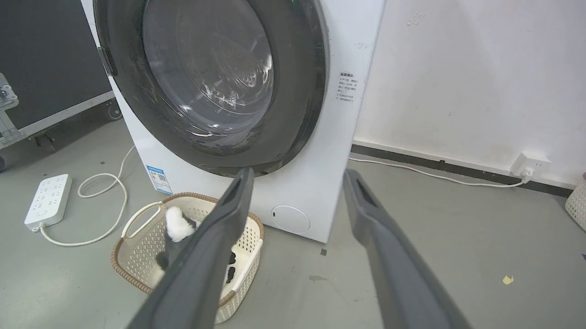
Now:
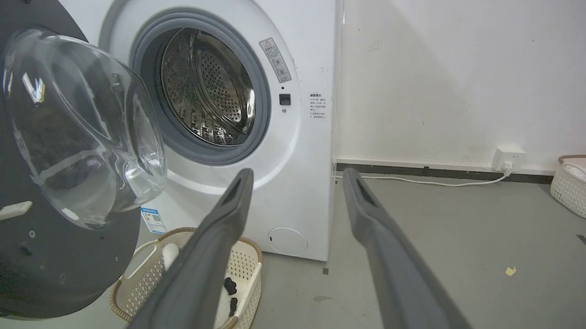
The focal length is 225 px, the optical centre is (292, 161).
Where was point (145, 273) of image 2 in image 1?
[148, 232]
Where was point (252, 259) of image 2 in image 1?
[253, 233]
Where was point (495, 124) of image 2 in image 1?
[526, 127]
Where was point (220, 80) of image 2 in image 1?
[238, 39]
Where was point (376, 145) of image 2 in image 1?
[394, 130]
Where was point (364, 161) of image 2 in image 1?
[378, 145]
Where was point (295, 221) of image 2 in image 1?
[301, 202]
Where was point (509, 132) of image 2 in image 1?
[538, 138]
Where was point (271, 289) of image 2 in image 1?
[269, 262]
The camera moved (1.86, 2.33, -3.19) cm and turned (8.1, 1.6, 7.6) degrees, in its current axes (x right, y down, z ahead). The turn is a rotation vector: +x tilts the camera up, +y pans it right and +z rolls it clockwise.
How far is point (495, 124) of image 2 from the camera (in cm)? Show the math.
Same point in image 1: (526, 127)
Lens distortion: too large to triangulate
Depth by eye ≈ 84.1 cm
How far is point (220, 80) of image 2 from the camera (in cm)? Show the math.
Same point in image 1: (238, 39)
Lens distortion: small
Without the rotation = (238, 39) rotated by (-8.1, -1.6, -7.6) degrees = (222, 85)
Shift in y = 85 − 80 = 5 px, too small to triangulate
Depth by eye ≈ 81.8 cm
